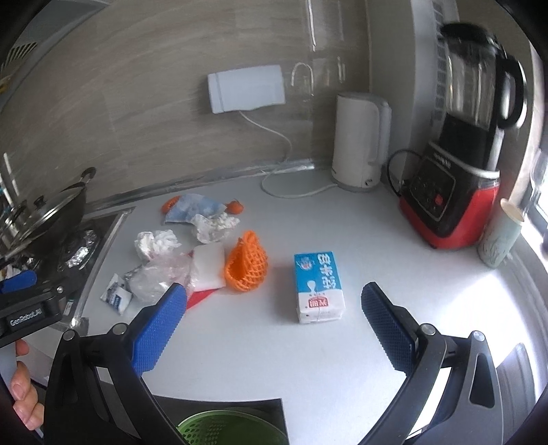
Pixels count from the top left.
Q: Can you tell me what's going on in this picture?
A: Black gripper arms with blue pads reach over a pale kitchen counter holding a blue and white box, crumpled plastic and orange items, with a white kettle and a red and black blender near the wall.
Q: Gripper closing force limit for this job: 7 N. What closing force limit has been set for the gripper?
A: The gripper's closing force limit is 7 N.
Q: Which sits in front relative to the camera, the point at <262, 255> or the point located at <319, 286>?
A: the point located at <319, 286>
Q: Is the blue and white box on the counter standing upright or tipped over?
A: The blue and white box is standing upright.
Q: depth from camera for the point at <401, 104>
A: 39.1 cm
